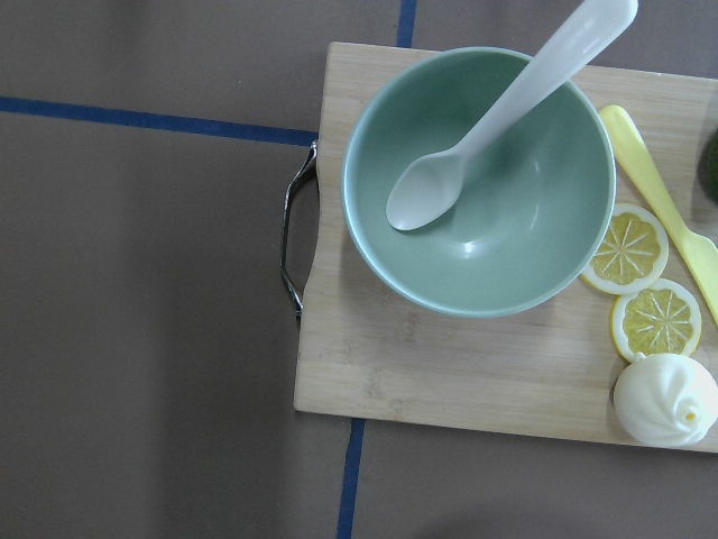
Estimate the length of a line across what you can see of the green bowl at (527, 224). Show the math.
Actual size ≈ 13.6 cm
Edges: (362, 113), (592, 253)
Size in pixels = √((592 − 362)² + (253 − 113)²) = 269 px
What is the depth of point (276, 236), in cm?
34.8
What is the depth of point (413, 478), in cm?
35.2
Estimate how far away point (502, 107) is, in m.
0.265
